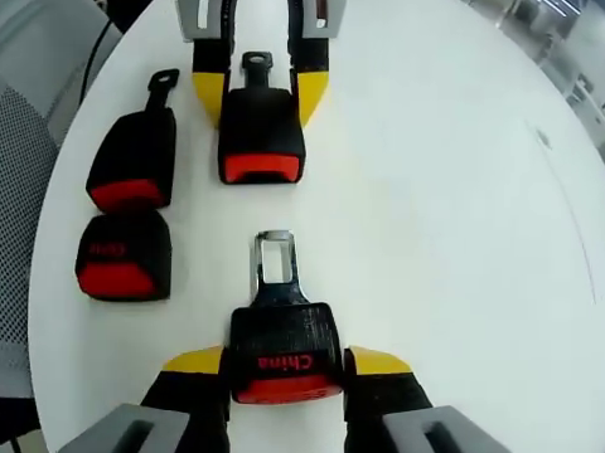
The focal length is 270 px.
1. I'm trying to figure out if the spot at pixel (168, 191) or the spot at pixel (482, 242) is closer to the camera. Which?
the spot at pixel (168, 191)
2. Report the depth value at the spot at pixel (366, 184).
18.6 centimetres
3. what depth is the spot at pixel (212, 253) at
14.7 centimetres
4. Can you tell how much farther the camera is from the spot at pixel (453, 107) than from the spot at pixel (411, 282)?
7.8 centimetres
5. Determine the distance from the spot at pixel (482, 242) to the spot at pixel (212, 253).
20.7 centimetres
